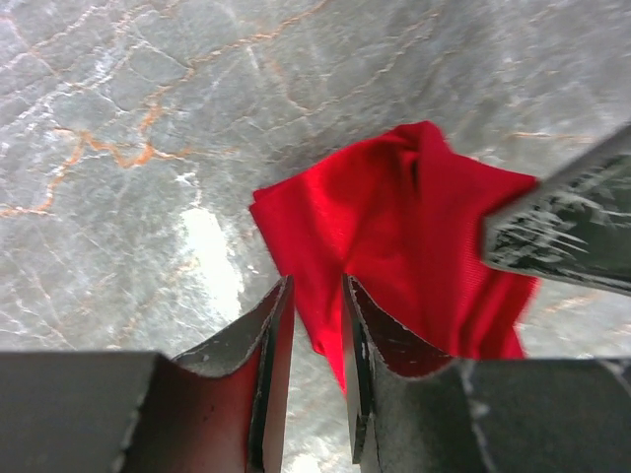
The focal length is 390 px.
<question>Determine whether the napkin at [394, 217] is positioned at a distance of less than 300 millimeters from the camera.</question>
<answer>yes</answer>
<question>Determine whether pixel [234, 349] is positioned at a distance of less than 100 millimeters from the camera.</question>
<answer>yes</answer>
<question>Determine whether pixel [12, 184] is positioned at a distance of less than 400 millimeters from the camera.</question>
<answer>yes</answer>
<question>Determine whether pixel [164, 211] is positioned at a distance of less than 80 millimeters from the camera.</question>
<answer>no</answer>
